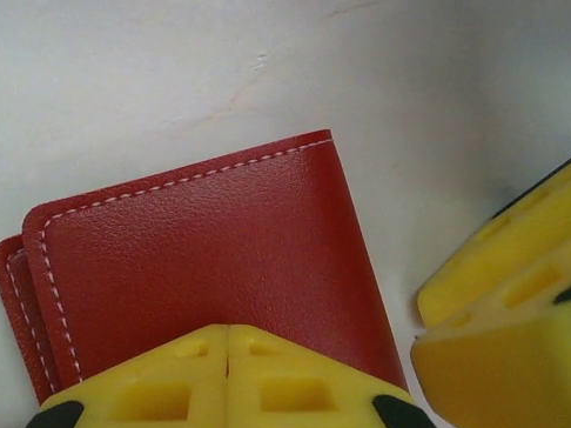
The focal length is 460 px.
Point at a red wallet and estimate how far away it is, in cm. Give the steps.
Location: (247, 236)
Opposite edges: (21, 349), (367, 256)
Span in pixels = sqrt((367 - 21)^2 + (349 - 256)^2) = 358 px
True span: about 7.6 cm
Distance from the camera = focal length * true span / span in pixels = 460 * 7.6 / 358 = 9.8 cm
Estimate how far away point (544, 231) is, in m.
0.109
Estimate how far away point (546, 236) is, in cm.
10.8
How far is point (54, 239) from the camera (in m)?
0.086
